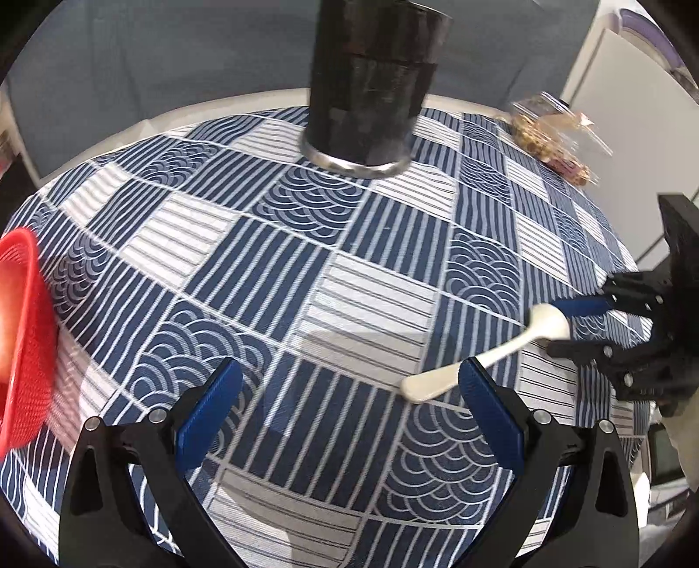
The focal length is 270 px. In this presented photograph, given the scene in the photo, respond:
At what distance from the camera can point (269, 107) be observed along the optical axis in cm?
28.8

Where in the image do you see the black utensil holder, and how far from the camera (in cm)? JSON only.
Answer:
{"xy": [371, 82], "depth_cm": 15.2}

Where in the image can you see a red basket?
[21,332]

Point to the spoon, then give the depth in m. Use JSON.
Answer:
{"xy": [494, 354], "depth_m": 0.149}

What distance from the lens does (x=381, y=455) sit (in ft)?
0.387

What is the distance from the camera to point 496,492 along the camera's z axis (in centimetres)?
10.9

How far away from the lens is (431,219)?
0.211m

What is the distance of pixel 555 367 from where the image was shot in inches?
6.23

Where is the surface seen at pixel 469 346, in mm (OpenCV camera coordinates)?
(78, 40, 158)

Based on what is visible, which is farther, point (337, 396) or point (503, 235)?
point (503, 235)

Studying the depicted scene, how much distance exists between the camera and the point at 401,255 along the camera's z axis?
0.186 metres

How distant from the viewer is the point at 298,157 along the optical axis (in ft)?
0.748

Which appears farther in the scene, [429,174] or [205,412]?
[429,174]

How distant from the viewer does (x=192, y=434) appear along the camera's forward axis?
0.062 metres

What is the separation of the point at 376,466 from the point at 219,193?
218 millimetres

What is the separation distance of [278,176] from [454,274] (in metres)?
0.162

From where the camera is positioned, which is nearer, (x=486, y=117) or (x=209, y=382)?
(x=209, y=382)

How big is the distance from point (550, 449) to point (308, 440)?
4.25 inches

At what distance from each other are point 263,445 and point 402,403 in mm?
76

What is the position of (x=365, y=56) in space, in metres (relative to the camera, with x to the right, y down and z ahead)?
(0.011, -0.156, 0.135)
